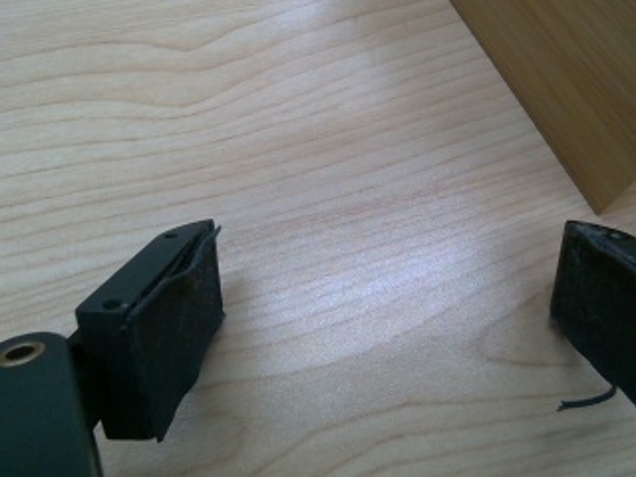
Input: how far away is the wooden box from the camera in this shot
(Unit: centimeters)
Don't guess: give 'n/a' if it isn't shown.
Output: ~9.1 cm
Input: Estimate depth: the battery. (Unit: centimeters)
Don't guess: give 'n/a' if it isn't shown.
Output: n/a
